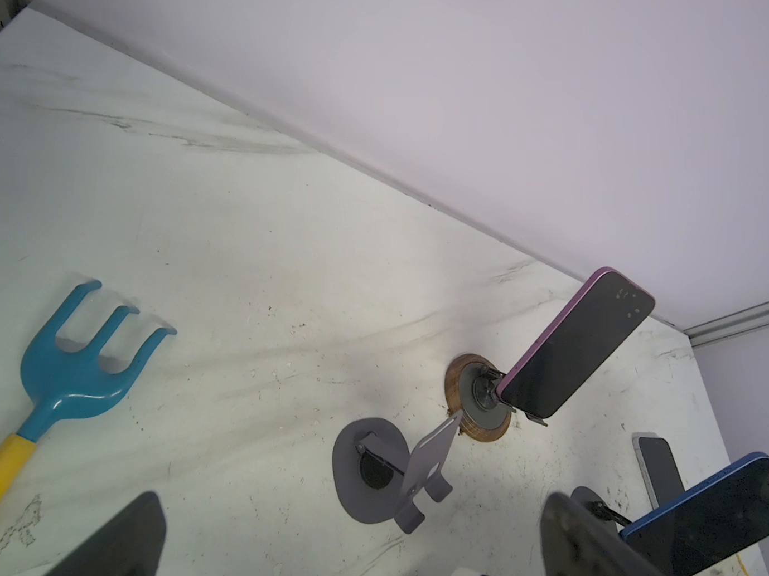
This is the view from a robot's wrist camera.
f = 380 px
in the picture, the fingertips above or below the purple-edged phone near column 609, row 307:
below
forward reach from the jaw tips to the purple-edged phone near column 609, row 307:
227 mm
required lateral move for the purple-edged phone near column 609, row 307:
right
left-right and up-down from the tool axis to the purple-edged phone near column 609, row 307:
right by 219 mm, then down by 65 mm
